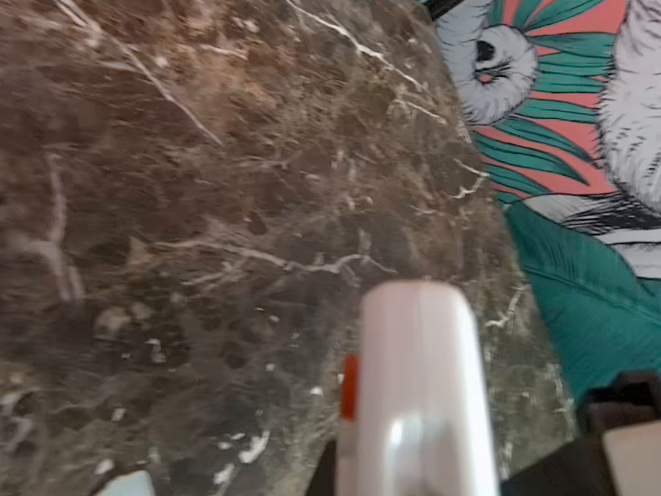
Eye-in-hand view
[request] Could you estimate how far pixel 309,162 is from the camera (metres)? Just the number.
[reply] 0.397
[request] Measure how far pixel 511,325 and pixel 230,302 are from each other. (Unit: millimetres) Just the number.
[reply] 429
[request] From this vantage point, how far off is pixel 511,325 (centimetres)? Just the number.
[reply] 60.1
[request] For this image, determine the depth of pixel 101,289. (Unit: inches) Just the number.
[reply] 9.8
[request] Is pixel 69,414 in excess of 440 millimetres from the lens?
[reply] No.
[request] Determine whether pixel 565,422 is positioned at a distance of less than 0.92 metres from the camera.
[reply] Yes.
